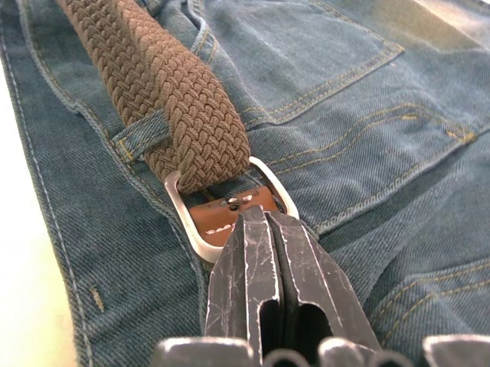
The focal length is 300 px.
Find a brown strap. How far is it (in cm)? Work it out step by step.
Location: (150, 73)
Endpoints: (115, 106), (198, 59)
Size in pixels = √((198 - 115)² + (106 - 59)²) = 95 px
Actual size ≈ 3.8 cm
Depth = focal length · actual size / size in pixels = 300 · 3.8 / 95 = 12.0 cm
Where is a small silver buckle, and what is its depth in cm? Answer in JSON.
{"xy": [207, 251], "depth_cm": 9.2}
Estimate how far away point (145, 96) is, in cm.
11.7
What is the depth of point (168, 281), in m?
0.098
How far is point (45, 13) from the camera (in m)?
0.154
